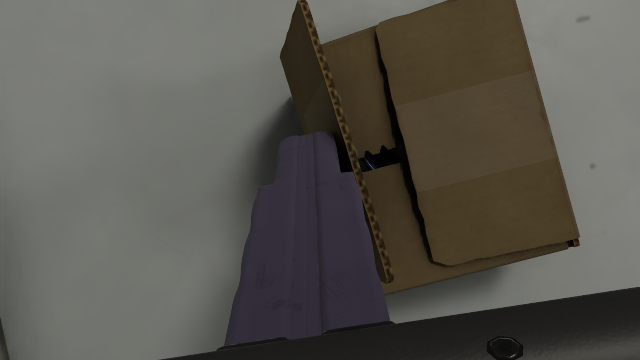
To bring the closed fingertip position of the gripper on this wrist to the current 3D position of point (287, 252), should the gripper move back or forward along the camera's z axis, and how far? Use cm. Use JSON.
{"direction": "back", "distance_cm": 8.6}

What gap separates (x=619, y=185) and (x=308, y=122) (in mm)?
231

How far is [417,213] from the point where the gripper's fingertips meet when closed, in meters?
0.088

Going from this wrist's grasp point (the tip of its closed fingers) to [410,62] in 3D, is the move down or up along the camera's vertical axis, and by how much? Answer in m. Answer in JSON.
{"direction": "up", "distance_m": 0.053}

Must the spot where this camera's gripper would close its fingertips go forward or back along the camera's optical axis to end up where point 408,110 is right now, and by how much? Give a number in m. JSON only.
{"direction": "forward", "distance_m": 0.058}

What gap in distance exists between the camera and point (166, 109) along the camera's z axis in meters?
0.361

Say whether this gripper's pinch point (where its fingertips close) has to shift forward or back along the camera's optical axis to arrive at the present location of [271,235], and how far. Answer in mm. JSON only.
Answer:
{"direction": "back", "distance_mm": 77}

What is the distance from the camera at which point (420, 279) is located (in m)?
0.267

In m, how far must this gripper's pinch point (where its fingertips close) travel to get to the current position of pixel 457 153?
0.094

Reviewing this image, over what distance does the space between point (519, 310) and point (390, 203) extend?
198 mm

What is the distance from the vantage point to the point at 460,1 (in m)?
0.266

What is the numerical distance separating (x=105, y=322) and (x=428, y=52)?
279 millimetres

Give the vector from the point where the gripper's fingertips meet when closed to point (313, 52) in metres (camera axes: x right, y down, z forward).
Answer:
(0.001, -0.040, -0.015)

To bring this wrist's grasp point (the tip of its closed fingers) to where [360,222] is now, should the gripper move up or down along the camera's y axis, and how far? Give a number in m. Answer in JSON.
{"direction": "down", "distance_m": 0.018}

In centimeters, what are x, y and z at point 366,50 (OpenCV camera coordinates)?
(2.5, -6.8, 27.3)

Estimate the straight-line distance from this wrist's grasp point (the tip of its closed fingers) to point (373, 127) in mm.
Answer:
78

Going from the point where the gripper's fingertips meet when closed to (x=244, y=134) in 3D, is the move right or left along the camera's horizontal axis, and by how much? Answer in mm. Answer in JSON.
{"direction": "left", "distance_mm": 49}

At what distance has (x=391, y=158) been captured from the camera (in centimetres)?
33.5

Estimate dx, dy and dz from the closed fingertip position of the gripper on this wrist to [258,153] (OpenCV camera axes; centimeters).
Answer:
(-3.9, -1.1, 14.9)

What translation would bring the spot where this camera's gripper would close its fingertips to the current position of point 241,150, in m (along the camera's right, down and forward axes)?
(-0.051, -0.013, 0.149)
